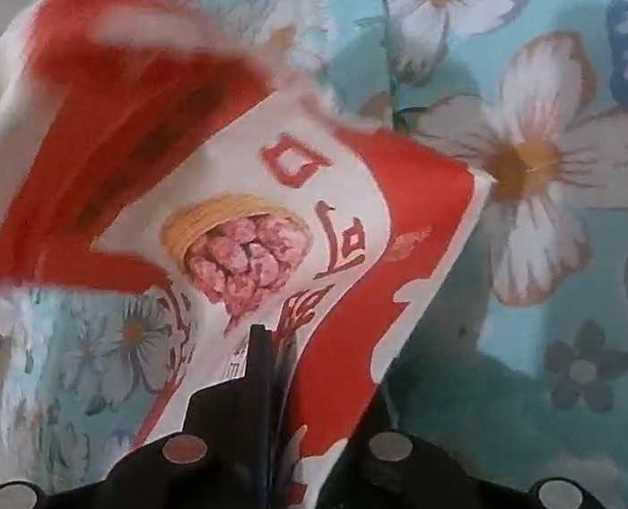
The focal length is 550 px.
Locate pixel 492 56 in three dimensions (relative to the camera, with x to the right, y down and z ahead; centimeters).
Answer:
(4.8, -5.2, 13.5)

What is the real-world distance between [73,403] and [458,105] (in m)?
0.251

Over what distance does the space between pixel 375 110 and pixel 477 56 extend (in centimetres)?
3.6

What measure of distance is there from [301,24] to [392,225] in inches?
4.84

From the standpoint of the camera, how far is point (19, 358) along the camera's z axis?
435 millimetres

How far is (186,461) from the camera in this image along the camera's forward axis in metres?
0.078

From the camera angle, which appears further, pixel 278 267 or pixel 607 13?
pixel 278 267

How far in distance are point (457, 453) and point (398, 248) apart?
4.6cm

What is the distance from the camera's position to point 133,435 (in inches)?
8.04

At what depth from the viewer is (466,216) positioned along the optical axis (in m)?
0.109

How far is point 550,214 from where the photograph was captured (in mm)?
110

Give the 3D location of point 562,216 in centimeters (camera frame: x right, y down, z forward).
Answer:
(5.2, -0.7, 10.8)

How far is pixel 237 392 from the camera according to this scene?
0.331 feet

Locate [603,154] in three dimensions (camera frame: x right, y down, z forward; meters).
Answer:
(0.061, -0.020, 0.104)

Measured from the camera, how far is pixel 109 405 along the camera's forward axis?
0.773 ft

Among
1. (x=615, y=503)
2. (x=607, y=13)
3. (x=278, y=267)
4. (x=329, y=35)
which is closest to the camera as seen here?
(x=615, y=503)

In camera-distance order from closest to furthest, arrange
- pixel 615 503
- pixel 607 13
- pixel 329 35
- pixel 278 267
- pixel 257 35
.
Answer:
pixel 615 503, pixel 607 13, pixel 278 267, pixel 329 35, pixel 257 35

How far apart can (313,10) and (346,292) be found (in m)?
0.135

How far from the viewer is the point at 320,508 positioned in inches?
3.01

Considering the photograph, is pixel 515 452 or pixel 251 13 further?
pixel 251 13

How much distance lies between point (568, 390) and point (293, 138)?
0.277ft

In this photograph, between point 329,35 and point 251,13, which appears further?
point 251,13

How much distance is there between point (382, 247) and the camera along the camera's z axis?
12.1 cm
